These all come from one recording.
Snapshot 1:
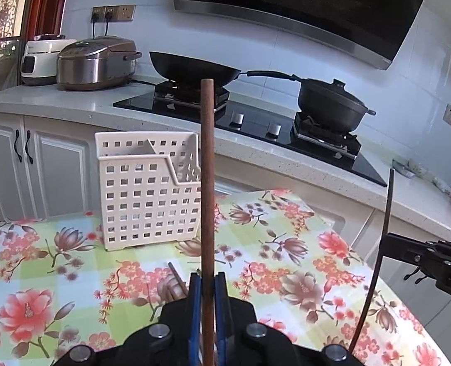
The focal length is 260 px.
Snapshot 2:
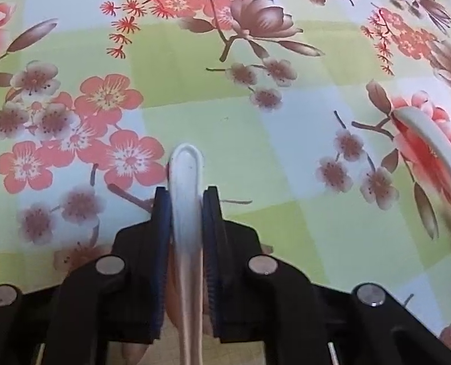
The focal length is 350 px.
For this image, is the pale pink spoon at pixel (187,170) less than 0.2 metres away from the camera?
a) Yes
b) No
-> a
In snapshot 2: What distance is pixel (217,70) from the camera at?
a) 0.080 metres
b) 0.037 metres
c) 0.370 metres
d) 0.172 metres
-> d
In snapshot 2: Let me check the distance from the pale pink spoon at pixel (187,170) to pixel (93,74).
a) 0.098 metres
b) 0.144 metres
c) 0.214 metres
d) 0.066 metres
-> d
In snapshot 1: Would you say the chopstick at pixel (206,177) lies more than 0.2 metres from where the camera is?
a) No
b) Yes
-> a
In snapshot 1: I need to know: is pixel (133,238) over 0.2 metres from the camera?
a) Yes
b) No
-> a
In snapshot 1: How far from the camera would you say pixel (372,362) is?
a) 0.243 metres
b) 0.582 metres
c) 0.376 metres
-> a
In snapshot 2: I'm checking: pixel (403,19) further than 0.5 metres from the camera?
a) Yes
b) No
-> b
